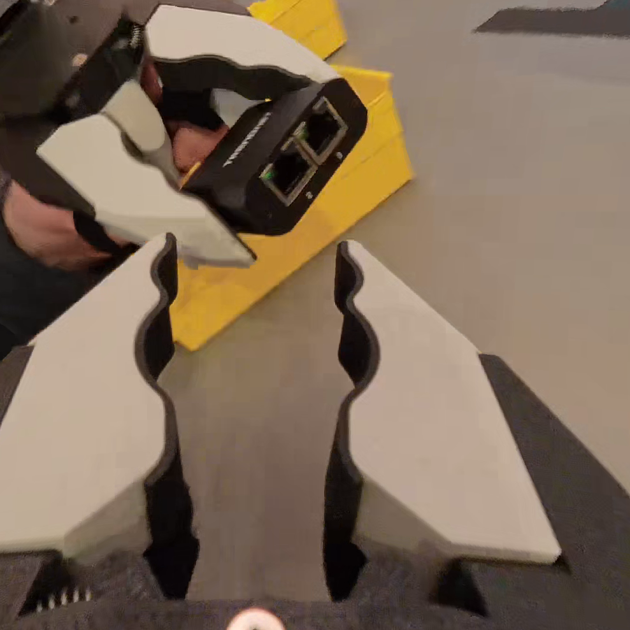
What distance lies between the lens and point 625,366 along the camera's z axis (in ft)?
0.966

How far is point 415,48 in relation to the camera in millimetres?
687

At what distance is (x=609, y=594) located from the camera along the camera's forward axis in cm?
6.4

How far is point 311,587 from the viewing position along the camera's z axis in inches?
11.19

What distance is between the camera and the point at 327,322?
1.361 ft

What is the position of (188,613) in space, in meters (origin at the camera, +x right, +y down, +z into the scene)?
(-0.013, 0.030, 0.052)

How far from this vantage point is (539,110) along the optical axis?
476 mm

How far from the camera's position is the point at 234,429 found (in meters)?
0.382

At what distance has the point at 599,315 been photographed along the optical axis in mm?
321

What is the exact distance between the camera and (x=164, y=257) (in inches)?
4.61
